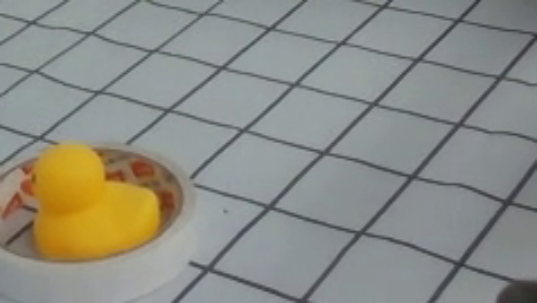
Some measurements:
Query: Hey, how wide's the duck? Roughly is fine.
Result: 2 inches
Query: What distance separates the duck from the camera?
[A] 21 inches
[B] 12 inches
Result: [A] 21 inches
